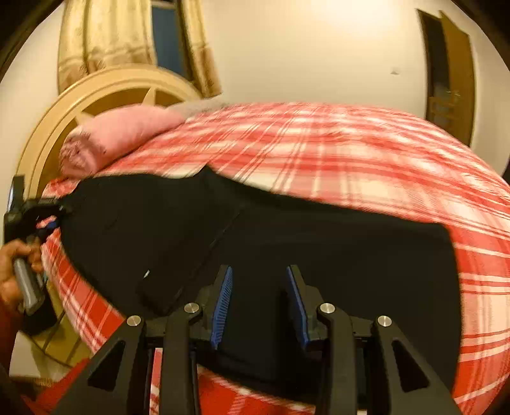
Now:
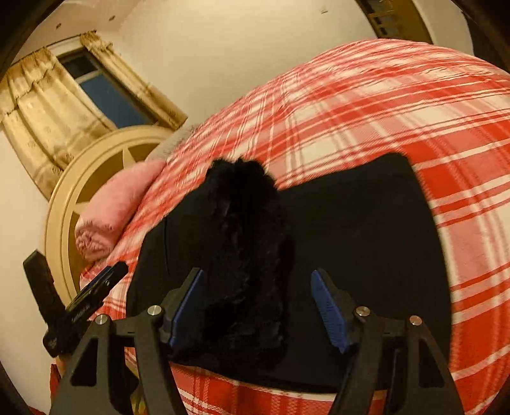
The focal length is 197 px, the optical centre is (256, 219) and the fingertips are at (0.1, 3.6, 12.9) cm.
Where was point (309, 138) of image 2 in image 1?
[364, 174]
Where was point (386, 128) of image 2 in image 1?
[431, 203]
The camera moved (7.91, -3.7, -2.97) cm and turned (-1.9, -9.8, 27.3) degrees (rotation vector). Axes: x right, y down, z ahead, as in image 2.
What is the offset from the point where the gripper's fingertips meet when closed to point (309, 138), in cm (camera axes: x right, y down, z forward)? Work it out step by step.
In image 1: (364, 174)
Lens distortion: too large to triangulate
Depth ≈ 26.8 cm
Right of the camera ≈ 7.9 cm
Down from the camera ≈ -12.2 cm
Offset = (right, down, depth) - fingertips = (7.9, -12.2, 26.8) - (0.1, 3.6, 12.9) = (7.8, -15.8, 13.9) cm
If I closed now, would that point be between the fingertips? no
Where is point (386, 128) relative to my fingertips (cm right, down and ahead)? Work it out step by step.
In image 1: (431, 203)
Lens distortion: too large to triangulate
Depth ≈ 17.9 cm
Right of the camera ≈ 15.6 cm
Down from the camera ≈ -10.9 cm
Offset = (right, down, depth) - fingertips = (15.6, -10.9, 17.9) - (0.1, 3.6, 12.9) = (15.5, -14.5, 5.0) cm
If I closed now, would that point be between the fingertips? no
